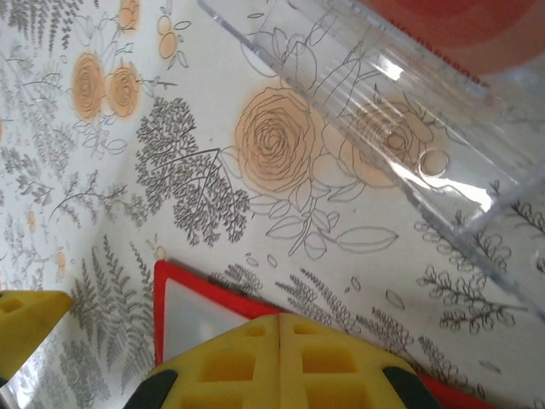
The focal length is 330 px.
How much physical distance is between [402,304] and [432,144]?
0.049 m

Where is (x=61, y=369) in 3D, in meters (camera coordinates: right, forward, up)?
(-0.172, 0.265, -0.133)

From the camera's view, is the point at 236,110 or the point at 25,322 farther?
the point at 25,322

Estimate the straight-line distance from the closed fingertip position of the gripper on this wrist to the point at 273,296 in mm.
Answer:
39

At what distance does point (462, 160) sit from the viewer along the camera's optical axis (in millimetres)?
90

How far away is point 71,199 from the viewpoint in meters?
0.229

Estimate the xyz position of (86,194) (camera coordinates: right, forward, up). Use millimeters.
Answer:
(-123, 215, 6)

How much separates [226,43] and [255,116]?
1.33 inches

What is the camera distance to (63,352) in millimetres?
260

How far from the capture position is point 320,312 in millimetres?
120

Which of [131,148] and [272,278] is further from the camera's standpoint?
[131,148]

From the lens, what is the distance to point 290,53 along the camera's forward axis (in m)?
0.118

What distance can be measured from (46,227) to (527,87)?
30.3 cm

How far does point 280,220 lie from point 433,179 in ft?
0.182

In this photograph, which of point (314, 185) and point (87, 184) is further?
point (87, 184)

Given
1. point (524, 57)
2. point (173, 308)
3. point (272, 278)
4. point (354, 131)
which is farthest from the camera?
point (173, 308)

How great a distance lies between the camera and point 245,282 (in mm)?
140

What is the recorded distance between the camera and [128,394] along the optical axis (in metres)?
0.207

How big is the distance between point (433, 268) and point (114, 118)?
0.178m

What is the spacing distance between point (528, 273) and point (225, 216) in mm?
106

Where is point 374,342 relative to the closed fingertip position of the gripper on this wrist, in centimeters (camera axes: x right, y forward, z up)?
(3.2, 1.6, -1.0)

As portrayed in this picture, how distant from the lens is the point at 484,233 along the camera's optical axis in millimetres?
88

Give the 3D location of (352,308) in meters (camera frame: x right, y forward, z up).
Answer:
(0.026, 0.113, -0.036)

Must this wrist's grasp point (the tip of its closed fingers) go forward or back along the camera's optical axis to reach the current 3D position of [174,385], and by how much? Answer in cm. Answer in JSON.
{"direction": "back", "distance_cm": 3.3}

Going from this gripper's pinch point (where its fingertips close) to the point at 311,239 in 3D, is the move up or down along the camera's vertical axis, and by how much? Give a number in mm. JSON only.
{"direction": "up", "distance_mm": 23}

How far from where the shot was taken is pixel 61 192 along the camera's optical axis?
0.236 metres

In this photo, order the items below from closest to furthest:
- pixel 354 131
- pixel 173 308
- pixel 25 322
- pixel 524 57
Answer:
1. pixel 524 57
2. pixel 354 131
3. pixel 173 308
4. pixel 25 322
